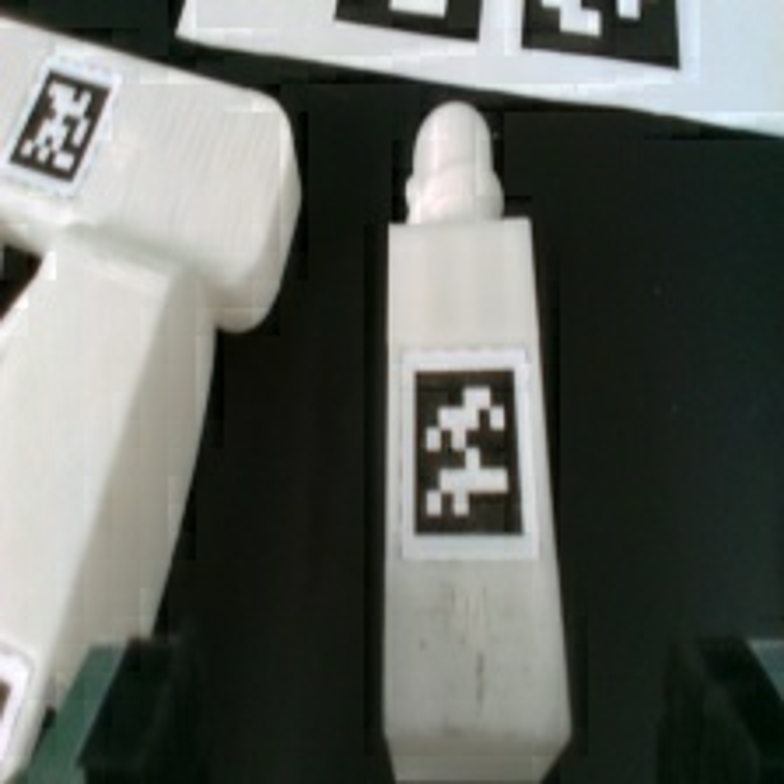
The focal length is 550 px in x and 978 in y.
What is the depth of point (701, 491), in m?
0.13
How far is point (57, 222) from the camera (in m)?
0.14
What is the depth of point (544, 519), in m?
0.10
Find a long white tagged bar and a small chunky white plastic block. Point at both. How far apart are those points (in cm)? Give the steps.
Long white tagged bar: pixel (712, 61), depth: about 17.0 cm
Small chunky white plastic block: pixel (474, 659), depth: about 9.3 cm
Offset in the image plane: about 11.7 cm
Depth offset = 17.0 - 9.3 = 7.7 cm
Total distance = sqrt(offset in the image plane^2 + depth offset^2) = sqrt(11.7^2 + 7.7^2) = 14.0 cm
